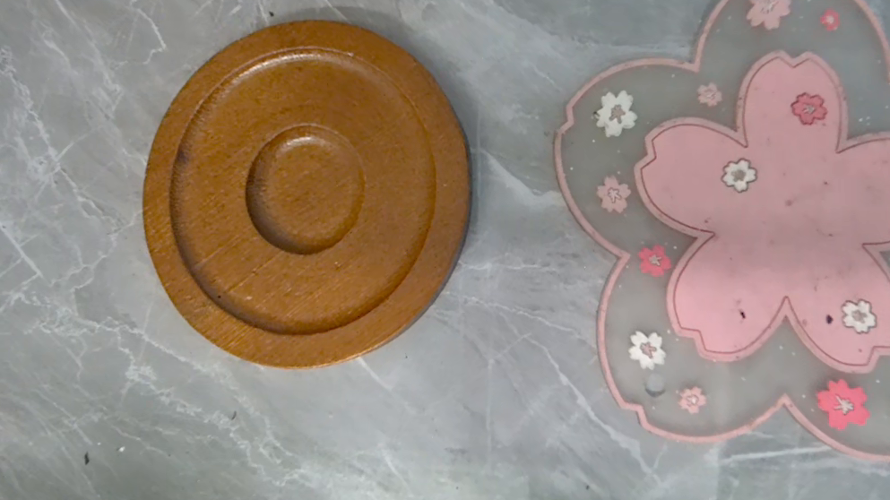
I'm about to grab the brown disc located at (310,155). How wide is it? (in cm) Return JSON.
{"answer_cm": 10.9}
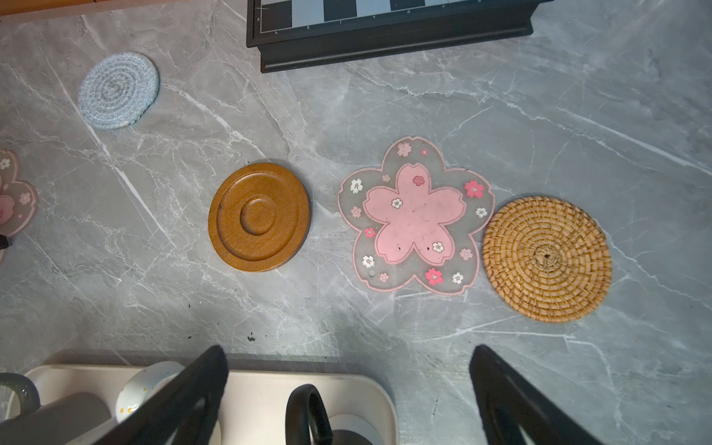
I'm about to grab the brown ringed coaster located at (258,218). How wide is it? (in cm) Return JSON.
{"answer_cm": 10.9}
